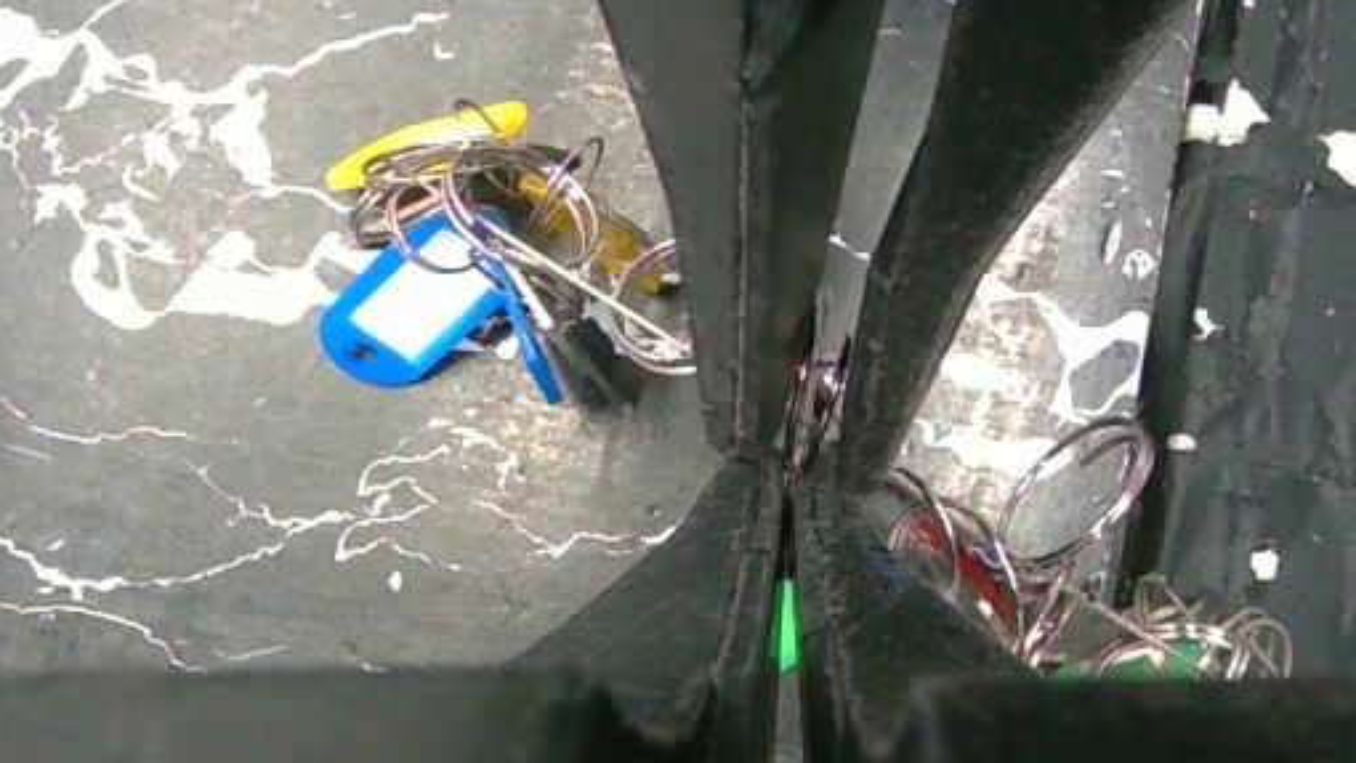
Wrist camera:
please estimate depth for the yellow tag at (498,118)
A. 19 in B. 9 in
B.

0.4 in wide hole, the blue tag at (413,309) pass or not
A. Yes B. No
B.

